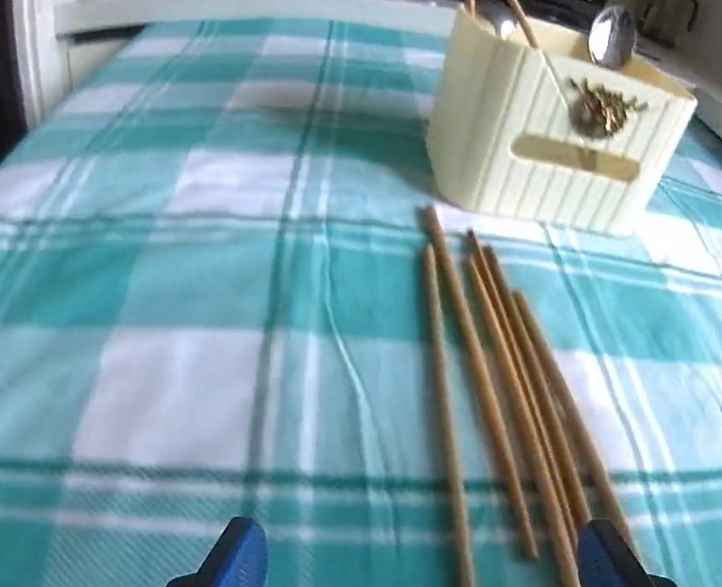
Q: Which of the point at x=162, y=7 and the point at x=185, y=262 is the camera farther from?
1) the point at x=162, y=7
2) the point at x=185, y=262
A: 1
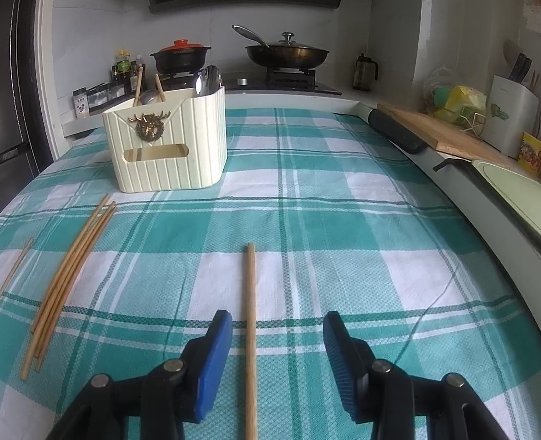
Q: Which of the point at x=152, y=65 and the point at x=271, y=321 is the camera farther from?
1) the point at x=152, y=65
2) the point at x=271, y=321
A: 1
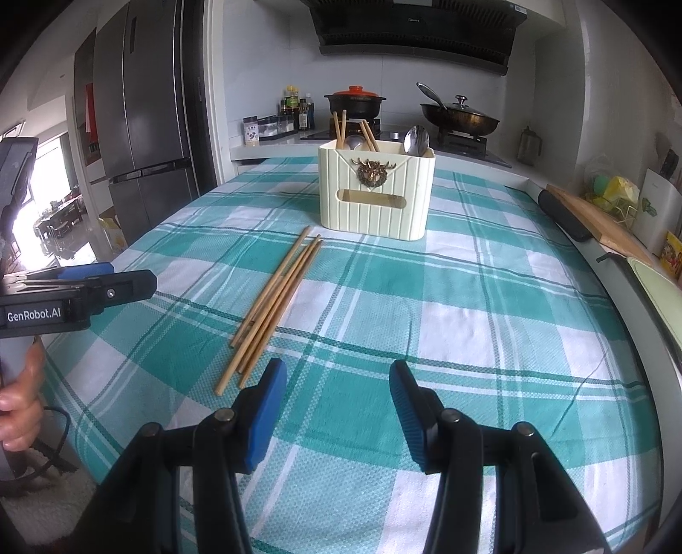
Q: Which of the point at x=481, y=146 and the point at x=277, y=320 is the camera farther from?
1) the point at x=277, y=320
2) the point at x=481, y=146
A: 2
